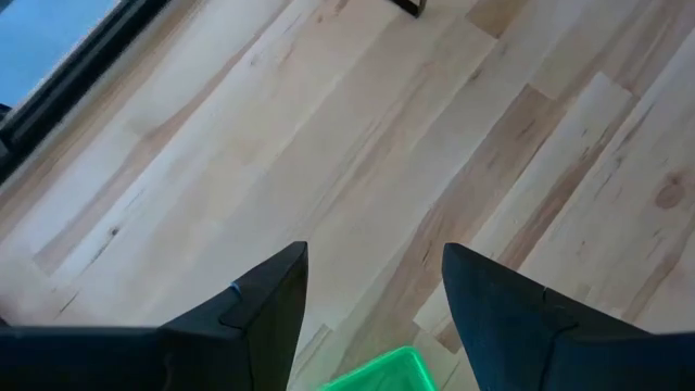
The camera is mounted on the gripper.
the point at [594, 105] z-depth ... 0.317 m
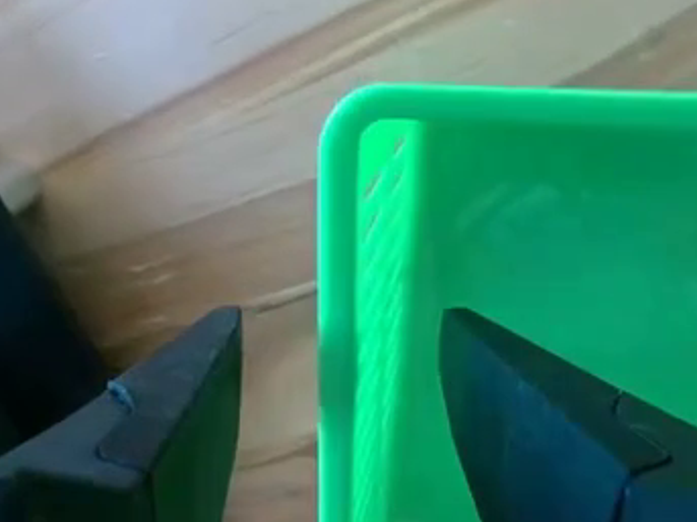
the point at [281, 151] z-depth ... 0.154 m
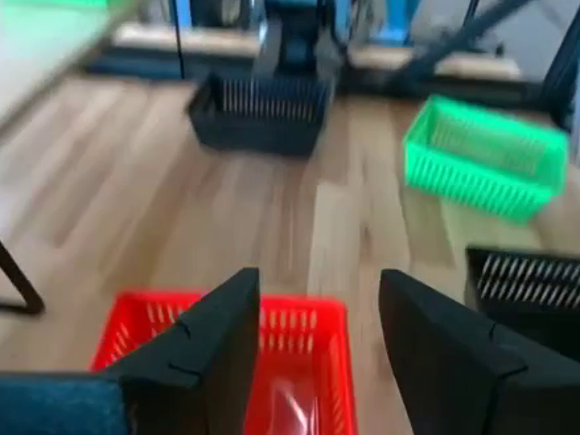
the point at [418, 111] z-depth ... 0.606 m
